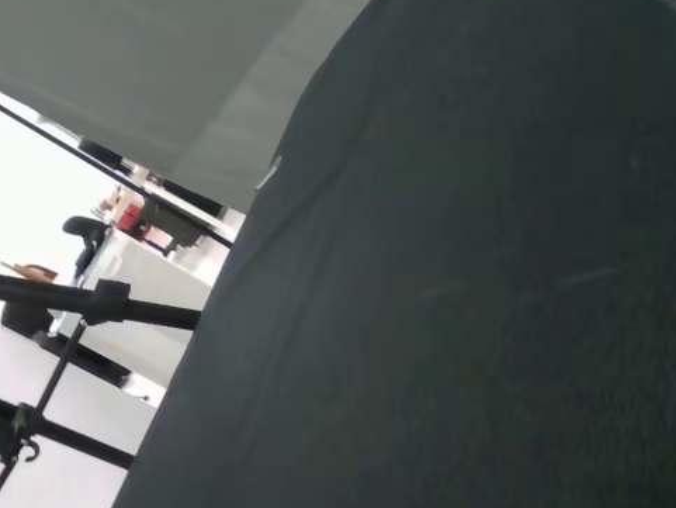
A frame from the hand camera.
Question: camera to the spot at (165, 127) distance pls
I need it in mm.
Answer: 2500 mm

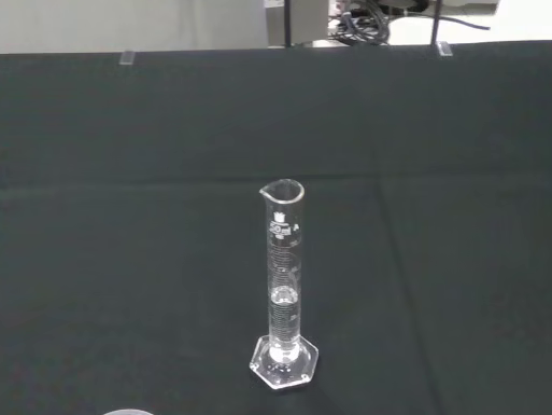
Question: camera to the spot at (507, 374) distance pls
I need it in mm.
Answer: 580 mm

